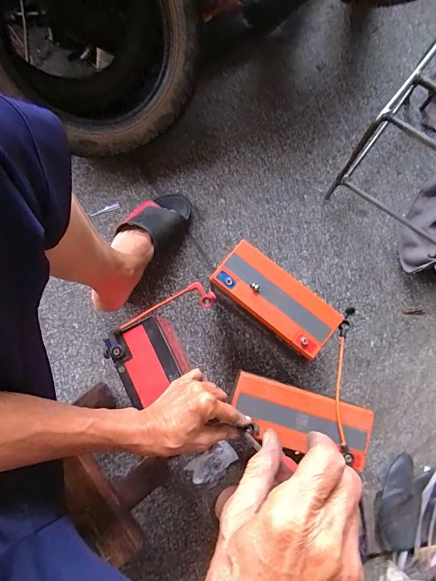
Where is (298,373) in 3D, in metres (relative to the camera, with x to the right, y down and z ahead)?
(0.147, 0.151, 0.624)

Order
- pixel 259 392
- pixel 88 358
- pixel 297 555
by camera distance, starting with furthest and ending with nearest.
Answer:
pixel 88 358 > pixel 259 392 > pixel 297 555

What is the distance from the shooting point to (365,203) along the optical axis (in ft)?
2.240

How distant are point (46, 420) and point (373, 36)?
978mm

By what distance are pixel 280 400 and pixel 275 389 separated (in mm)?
16

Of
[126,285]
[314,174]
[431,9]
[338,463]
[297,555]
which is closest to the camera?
[297,555]

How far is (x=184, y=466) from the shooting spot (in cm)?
59.8

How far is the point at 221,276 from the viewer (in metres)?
0.484

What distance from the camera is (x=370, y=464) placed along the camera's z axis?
0.598m

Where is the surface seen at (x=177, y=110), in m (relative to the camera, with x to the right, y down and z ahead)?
(-0.073, -0.325, 0.617)

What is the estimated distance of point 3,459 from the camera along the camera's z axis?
285 millimetres

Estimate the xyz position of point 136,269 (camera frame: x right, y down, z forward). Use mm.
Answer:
(-131, -34, 554)

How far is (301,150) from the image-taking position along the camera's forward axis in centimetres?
70.3

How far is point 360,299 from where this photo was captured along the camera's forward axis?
65.2cm

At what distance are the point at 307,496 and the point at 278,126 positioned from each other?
69.3 centimetres

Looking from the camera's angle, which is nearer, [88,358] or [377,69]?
[88,358]

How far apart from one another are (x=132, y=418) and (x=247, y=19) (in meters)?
0.814

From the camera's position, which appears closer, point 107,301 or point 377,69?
point 107,301

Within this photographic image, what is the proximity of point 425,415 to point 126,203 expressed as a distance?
2.252 feet

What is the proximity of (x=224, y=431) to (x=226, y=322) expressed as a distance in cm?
25.2

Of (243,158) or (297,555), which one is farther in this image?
(243,158)

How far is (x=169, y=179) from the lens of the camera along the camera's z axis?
27.11 inches

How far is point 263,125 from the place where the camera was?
0.705 meters
